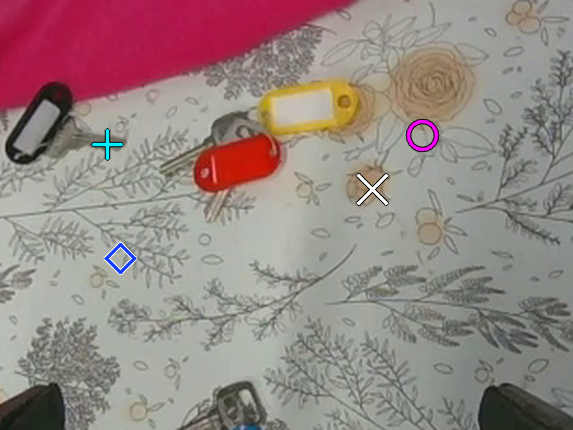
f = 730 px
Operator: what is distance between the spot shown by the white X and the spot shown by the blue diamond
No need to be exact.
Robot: Approximately 13 cm.
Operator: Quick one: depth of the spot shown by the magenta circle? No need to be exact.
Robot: Approximately 35 cm.
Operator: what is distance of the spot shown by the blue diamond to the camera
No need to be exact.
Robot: Approximately 38 cm.
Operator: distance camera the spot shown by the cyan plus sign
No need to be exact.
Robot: Approximately 40 cm.
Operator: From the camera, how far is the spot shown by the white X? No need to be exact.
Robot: Approximately 35 cm.
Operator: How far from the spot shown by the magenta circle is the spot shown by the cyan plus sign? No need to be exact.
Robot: Approximately 17 cm.
